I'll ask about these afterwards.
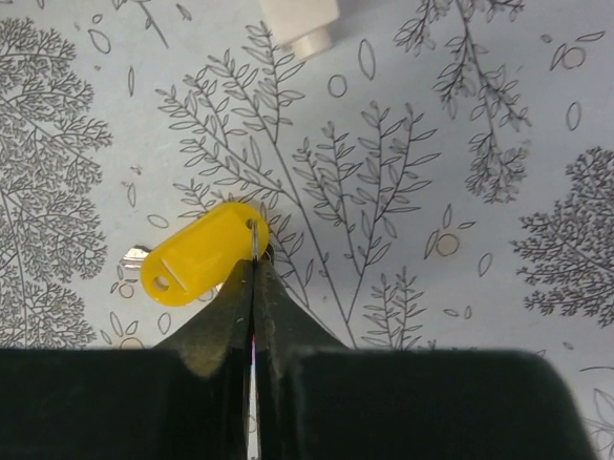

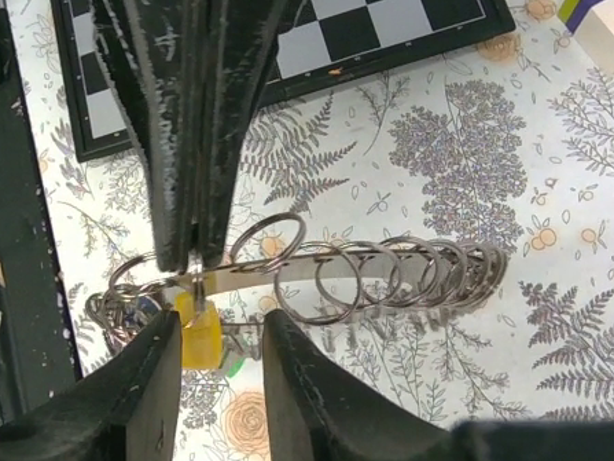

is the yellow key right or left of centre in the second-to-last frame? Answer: Left
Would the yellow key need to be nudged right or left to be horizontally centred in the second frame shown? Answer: Right
